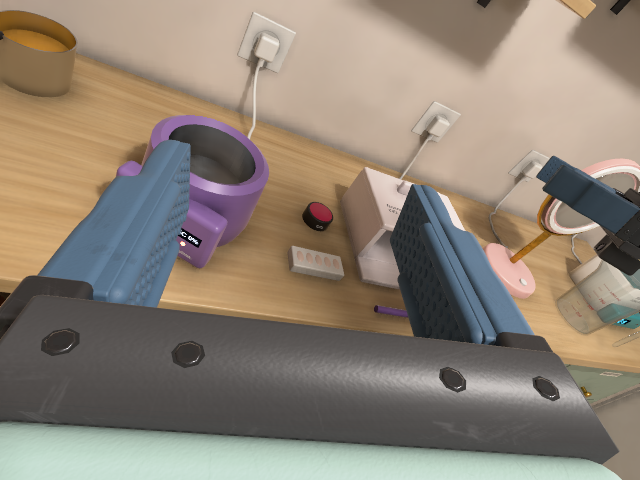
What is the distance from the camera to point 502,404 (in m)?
0.064

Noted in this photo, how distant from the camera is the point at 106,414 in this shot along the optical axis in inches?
1.96

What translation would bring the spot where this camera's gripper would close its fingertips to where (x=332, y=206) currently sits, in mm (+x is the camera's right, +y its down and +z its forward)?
(32, -48, 607)

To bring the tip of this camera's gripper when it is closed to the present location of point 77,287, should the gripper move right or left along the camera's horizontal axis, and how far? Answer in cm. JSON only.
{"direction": "left", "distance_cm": 3.8}

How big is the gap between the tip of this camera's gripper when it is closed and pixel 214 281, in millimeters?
394

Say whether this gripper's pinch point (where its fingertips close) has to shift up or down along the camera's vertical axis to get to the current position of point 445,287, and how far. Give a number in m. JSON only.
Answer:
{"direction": "down", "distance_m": 0.030}

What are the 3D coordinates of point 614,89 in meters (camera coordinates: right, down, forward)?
(0.682, -0.349, 0.911)

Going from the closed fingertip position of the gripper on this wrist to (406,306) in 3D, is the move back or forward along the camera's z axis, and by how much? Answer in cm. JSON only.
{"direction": "back", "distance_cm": 2.1}

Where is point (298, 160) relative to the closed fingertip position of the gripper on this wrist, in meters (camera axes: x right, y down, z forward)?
(-0.036, -0.146, 0.656)

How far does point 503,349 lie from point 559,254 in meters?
1.282

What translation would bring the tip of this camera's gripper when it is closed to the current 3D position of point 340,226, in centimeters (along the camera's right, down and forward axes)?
(4.6, -0.8, 57.8)

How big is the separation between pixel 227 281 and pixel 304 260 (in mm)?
125

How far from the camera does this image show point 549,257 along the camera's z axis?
1113 mm

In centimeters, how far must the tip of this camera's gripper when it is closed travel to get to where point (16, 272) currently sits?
40.1

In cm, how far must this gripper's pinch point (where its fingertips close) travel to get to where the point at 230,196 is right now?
34.6

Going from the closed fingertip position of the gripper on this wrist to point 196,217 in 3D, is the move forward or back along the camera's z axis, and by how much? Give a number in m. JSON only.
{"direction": "forward", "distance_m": 0.311}

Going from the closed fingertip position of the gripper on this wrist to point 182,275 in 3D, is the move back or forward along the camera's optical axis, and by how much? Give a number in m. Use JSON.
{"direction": "forward", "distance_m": 0.347}

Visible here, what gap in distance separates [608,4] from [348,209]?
0.643 meters

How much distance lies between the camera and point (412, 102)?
0.861 m

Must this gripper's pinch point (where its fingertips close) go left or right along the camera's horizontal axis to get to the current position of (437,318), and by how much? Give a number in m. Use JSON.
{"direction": "right", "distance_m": 0.042}
